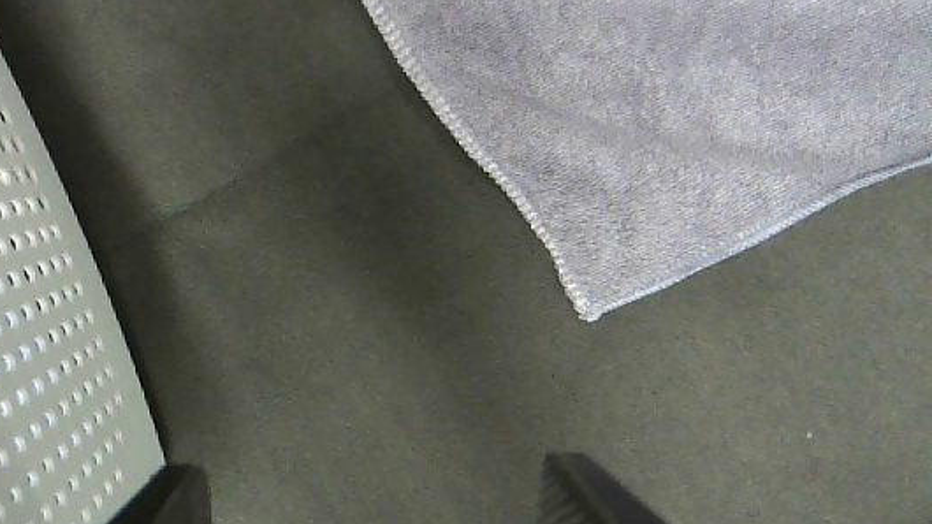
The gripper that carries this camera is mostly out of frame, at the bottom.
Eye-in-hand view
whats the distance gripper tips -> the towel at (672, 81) I estimate 243 mm.
